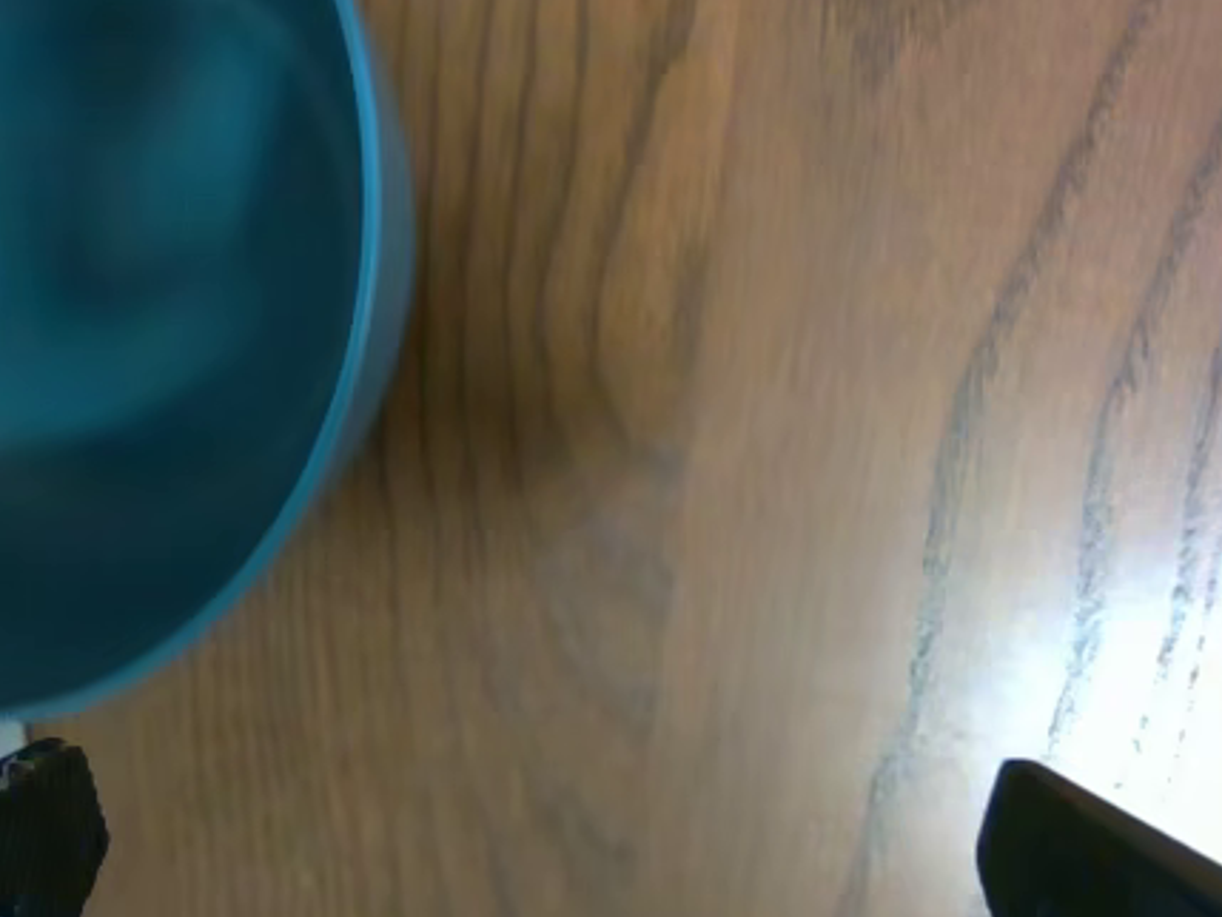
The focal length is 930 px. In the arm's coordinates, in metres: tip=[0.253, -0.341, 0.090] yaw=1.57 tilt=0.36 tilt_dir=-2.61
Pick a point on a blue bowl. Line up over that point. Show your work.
Blue bowl: pixel (18, 229)
Where the gripper would land: (619, 602)
Offset right in the picture ≈ -0.135 m
Offset up in the picture ≈ 0.078 m
Picture right, in the arm's axes = (cos(yaw), sin(yaw)) = (cos(1.57), sin(1.57)) = (0.001, 1.000)
Picture up, in the arm's axes = (-sin(yaw), cos(yaw)) = (-1.000, 0.001)
Move = offset right × picture right + offset up × picture up = -0.135 × (0.001, 1.000) + 0.078 × (-1.000, 0.001) = (-0.078, -0.135) m
New position = tip + move = (0.253, -0.341) + (-0.078, -0.135) = (0.175, -0.476) m
Distance to move = √((-0.078)² + (-0.135)²) = 0.156 m
Lined up before the move (within 0.02 m)? 0.156 ≥ 0.02, so no
